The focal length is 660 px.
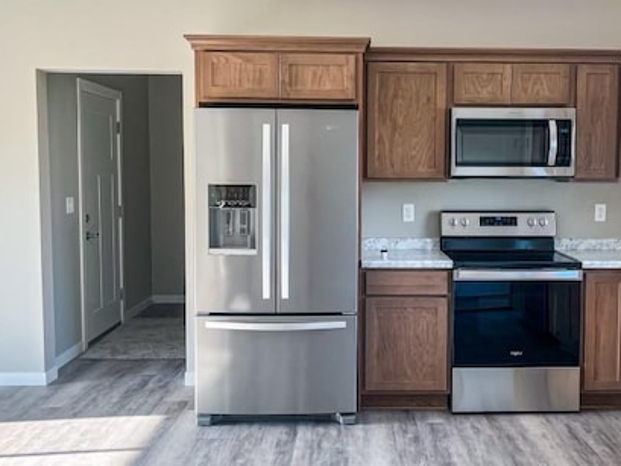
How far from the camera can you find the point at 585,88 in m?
3.82

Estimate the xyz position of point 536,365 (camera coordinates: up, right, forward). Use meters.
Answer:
(-0.76, 1.31, 3.71)

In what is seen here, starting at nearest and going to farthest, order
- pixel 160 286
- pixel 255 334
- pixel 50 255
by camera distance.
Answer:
pixel 255 334
pixel 50 255
pixel 160 286

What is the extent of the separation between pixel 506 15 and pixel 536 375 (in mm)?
2257

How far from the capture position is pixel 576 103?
3828mm

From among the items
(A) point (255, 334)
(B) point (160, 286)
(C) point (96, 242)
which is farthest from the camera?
(B) point (160, 286)

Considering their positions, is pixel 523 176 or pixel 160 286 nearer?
pixel 523 176

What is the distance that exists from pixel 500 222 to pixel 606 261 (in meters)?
0.72

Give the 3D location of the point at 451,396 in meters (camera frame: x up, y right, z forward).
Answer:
(-0.95, 0.82, 3.78)

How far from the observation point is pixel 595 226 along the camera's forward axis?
13.8 feet

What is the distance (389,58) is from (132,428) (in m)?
2.56

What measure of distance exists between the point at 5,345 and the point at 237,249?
1884 millimetres

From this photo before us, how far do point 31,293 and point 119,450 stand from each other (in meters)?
1.47

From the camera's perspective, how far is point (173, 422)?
12.4 feet

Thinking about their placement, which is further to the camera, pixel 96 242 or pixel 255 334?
pixel 96 242

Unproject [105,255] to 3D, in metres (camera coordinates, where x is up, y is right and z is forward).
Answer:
(-0.19, -1.75, 5.82)

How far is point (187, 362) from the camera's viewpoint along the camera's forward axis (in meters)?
4.46

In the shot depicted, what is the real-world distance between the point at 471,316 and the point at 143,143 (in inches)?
172

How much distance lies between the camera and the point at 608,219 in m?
4.19

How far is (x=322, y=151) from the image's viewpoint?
11.7ft

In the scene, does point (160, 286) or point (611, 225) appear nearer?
point (611, 225)

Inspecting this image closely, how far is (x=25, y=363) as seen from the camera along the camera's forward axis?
4461 mm

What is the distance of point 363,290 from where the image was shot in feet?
12.3
